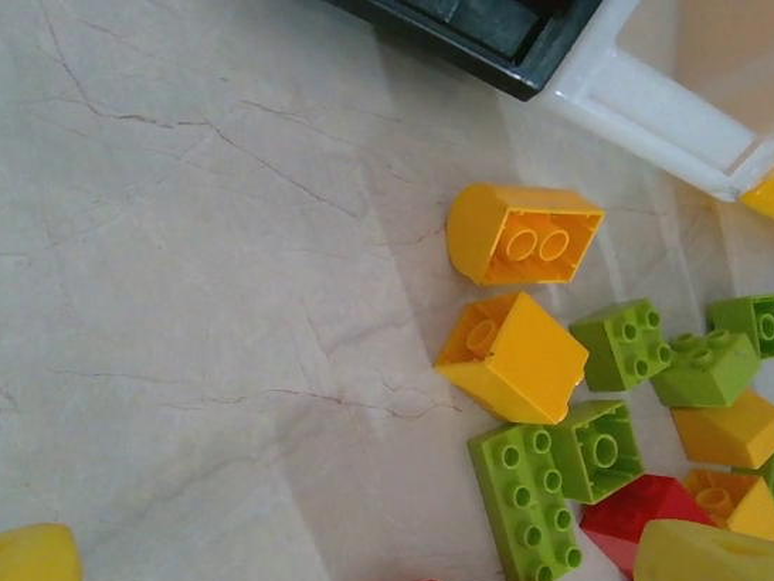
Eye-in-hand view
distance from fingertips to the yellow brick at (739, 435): 229 millimeters.
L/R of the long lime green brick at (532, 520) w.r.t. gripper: Right.
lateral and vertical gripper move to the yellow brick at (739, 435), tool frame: 171 millimeters right, then 72 millimeters down.
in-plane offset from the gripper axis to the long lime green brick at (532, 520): 69 millimeters right, then 83 millimeters down.
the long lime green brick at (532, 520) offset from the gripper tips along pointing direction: 93 millimeters.
